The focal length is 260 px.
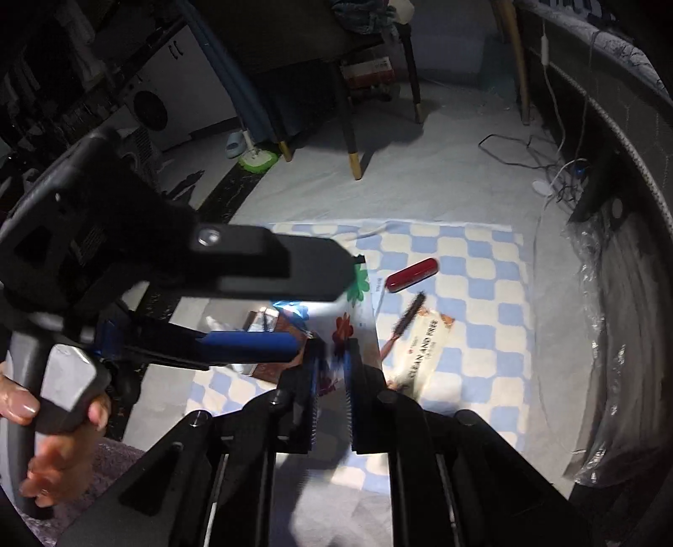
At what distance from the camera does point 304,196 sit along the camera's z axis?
0.831 metres

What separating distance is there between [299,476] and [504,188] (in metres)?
0.916

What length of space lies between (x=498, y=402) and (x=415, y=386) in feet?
0.566

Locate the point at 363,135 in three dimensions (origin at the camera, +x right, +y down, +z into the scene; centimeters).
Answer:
(14.1, -62.1, 96.0)

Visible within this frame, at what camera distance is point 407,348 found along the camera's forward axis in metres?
0.480

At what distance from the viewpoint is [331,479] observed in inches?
15.30

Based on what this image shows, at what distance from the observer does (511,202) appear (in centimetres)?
58.4

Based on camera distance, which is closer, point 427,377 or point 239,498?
point 239,498

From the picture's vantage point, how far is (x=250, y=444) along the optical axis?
0.056 m

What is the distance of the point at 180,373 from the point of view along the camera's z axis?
601mm

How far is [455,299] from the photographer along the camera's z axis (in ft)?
1.640

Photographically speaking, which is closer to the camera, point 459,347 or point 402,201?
point 459,347

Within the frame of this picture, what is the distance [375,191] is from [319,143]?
0.463 metres

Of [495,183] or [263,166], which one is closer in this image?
[495,183]

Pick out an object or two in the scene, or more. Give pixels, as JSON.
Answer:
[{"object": "flowered sachet", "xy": [343, 324]}]

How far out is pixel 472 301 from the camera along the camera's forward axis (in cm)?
48.7

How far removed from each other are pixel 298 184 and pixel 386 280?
529 mm

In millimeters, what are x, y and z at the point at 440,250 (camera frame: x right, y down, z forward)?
(261, -78, 569)
